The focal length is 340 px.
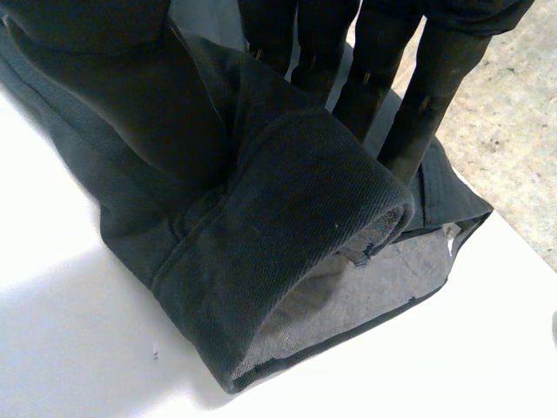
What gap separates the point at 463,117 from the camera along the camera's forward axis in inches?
23.97

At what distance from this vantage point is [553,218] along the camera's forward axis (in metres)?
0.55

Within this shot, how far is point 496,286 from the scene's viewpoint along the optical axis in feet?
1.08

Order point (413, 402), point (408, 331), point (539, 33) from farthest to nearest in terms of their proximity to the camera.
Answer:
point (539, 33)
point (408, 331)
point (413, 402)

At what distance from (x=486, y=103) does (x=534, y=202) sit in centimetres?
18.5

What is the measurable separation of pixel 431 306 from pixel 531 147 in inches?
19.06

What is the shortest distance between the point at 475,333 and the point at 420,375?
0.09 m

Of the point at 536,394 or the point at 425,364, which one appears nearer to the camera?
the point at 425,364

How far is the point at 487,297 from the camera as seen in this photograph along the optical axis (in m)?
0.30

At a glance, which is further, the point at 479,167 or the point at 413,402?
the point at 479,167

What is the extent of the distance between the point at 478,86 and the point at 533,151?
0.14m

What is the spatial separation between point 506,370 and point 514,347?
41 mm

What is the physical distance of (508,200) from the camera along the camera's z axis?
1.920 feet

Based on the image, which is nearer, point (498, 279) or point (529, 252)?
point (498, 279)

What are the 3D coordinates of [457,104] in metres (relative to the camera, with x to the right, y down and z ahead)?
(0.326, -0.182, 0.611)

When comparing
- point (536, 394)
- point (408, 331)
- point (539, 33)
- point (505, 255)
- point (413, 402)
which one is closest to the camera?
point (413, 402)

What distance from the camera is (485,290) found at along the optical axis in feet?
1.00

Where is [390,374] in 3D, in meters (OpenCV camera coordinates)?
(0.056, 0.082, 0.165)

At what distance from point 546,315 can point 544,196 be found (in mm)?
276

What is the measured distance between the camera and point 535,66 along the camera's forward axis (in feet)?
1.77

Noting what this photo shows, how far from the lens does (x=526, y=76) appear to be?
54.7 cm

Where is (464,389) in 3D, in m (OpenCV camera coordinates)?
(0.107, 0.104, 0.193)

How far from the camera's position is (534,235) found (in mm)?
569
